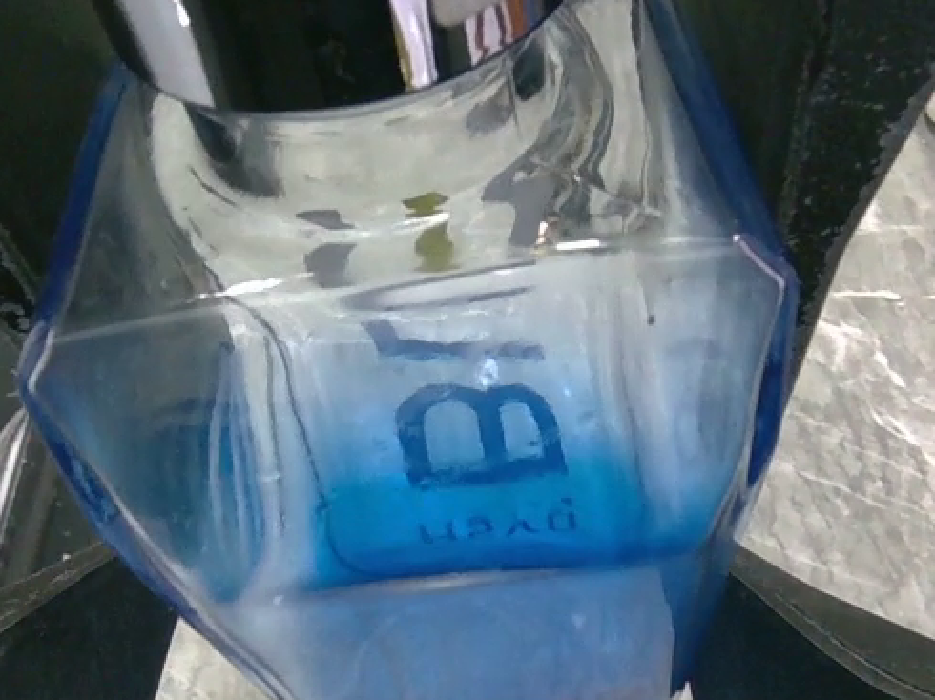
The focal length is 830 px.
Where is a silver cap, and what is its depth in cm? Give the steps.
Pixel: (239, 46)
Endpoints: (121, 48), (504, 48)
Size in the image = 504 − 121 = 383 px
True size ≈ 2.8 cm
Depth = focal length × true size ÷ size in the image = 830 × 2.8 ÷ 383 = 6.1 cm
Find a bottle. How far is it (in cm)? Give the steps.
Pixel: (401, 374)
Endpoints: (41, 305), (759, 479)
Size in the image = √((759 − 41)² + (479 − 305)²) = 739 px
True size ≈ 6.2 cm
Depth = focal length × true size ÷ size in the image = 830 × 6.2 ÷ 739 = 7.0 cm
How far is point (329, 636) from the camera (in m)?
0.086
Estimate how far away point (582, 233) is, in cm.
6.1
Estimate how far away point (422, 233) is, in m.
0.065
